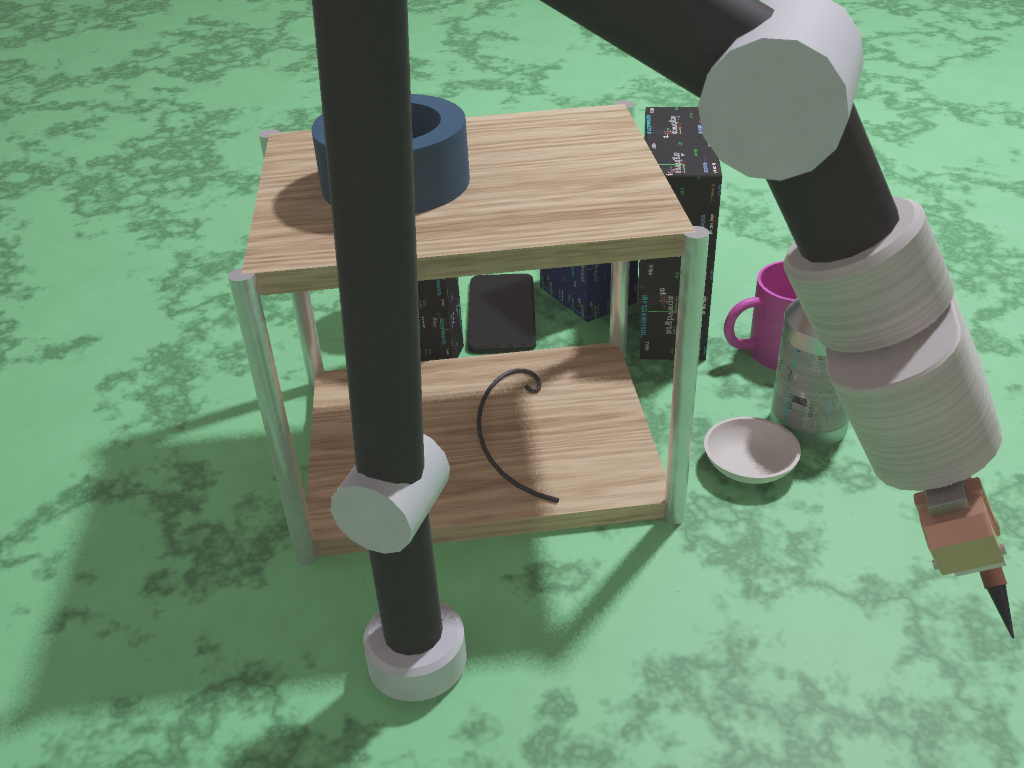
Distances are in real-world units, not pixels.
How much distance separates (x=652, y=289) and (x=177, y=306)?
540mm

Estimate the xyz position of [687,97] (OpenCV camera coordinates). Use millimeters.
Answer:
(275, -449, 1579)

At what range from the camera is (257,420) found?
3.161ft

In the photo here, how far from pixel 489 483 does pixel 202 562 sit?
24.2cm

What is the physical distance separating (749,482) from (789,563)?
0.083m

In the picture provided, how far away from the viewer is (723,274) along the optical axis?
1145 mm

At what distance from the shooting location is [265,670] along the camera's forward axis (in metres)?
0.728

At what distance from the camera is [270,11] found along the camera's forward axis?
2042 millimetres

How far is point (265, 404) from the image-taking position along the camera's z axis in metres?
0.711

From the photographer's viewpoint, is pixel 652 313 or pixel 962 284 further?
pixel 962 284

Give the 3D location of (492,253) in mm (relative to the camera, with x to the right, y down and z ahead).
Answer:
(-13, -87, 670)

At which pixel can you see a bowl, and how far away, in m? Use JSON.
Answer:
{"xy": [752, 449], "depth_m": 0.894}

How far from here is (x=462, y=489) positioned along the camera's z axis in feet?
2.783

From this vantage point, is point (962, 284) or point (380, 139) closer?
point (380, 139)

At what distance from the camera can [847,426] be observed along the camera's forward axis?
908 millimetres

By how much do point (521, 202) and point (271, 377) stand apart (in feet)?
0.709

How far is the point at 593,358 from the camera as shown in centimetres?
99.3

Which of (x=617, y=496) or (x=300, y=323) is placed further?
(x=300, y=323)
